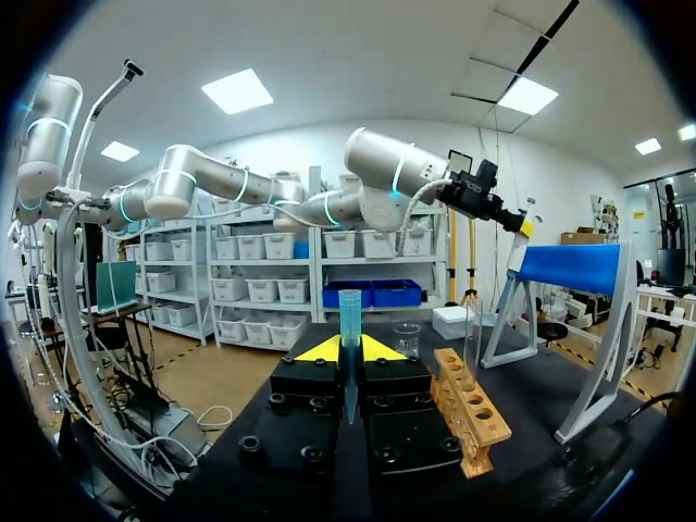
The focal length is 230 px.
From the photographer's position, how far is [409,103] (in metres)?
2.102

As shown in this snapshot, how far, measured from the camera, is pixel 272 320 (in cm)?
215.0

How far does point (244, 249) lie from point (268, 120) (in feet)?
5.244

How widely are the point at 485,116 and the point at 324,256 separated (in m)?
2.554

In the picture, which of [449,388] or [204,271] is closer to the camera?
[449,388]

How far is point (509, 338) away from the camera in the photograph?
0.517 metres

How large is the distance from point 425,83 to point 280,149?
186.1 cm

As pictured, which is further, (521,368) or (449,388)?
(521,368)

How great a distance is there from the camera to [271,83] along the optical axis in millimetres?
1652

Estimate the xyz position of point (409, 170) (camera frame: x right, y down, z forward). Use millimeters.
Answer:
(96, -142, 360)

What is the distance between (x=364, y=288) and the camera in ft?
7.409

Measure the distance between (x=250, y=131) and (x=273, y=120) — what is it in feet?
1.351

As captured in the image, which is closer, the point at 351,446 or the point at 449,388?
the point at 351,446

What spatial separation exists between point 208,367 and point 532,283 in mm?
2338

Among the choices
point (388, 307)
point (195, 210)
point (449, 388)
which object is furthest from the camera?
point (195, 210)

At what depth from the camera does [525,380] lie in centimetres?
30.8

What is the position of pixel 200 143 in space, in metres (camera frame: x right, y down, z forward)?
(-2.181, -1.604, 2.474)

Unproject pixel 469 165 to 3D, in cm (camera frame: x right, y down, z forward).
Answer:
(102.1, -77.8, 171.7)

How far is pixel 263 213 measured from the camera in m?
2.067

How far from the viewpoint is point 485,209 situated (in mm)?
340

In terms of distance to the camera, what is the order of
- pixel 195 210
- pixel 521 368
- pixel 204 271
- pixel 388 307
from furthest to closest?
pixel 204 271 → pixel 195 210 → pixel 388 307 → pixel 521 368

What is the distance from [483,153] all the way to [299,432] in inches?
123.67

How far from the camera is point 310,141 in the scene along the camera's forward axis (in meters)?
2.512
